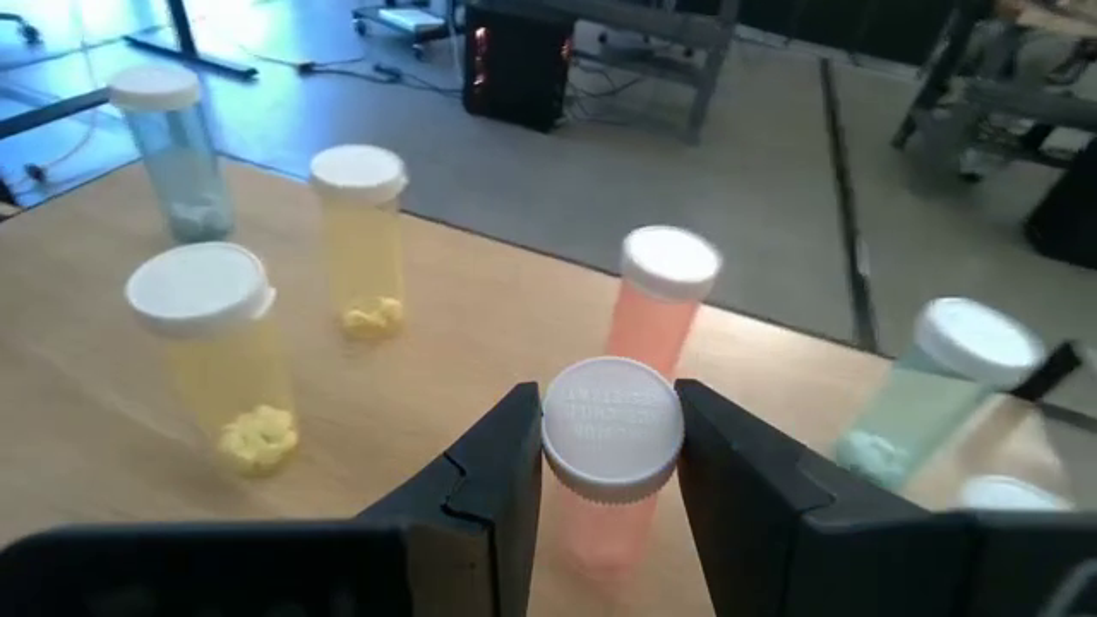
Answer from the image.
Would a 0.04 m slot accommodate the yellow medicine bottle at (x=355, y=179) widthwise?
yes
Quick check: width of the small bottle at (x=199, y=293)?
~0.026 m
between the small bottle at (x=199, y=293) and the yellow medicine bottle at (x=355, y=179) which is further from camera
the yellow medicine bottle
